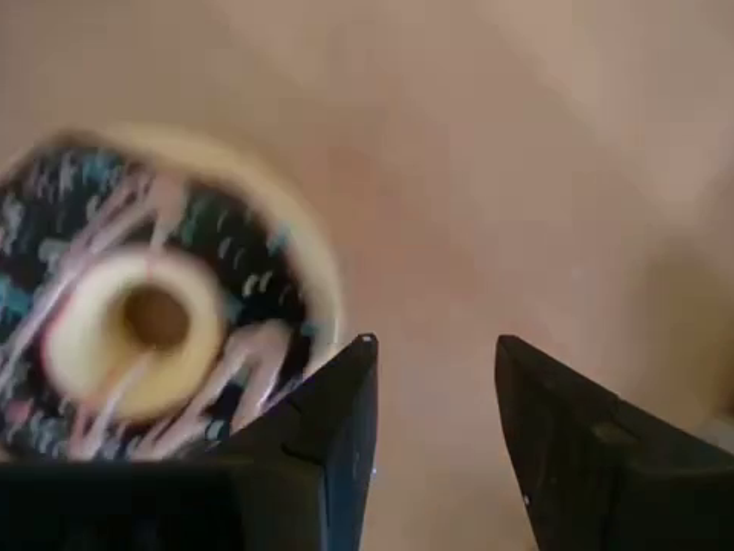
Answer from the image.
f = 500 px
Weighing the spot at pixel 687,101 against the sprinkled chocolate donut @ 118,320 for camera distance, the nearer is the sprinkled chocolate donut @ 118,320.
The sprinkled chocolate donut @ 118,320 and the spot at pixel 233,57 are 67 millimetres apart.
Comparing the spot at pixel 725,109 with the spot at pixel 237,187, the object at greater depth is the spot at pixel 725,109.
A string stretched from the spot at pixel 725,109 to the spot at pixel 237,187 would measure 130 millimetres.
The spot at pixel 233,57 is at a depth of 122 millimetres.
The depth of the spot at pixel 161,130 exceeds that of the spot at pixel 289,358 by 20 millimetres.
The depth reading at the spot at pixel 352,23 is 122 millimetres.
